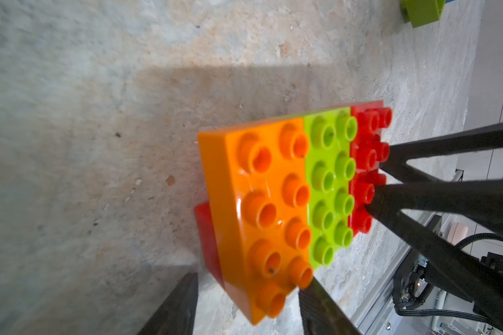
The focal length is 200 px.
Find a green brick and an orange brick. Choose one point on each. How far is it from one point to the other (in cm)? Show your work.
Green brick: pixel (422, 3), depth ≈ 16.9 cm
Orange brick: pixel (269, 184), depth ≈ 6.9 cm
Gap in the image plane ≈ 19.6 cm
Depth gap = 16.9 - 6.9 = 10.0 cm
Distance = sqrt(gap in the image plane^2 + depth gap^2) = sqrt(19.6^2 + 10.0^2) = 22.0 cm
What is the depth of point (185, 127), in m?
0.081
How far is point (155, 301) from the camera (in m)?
0.081
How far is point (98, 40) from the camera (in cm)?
6.3
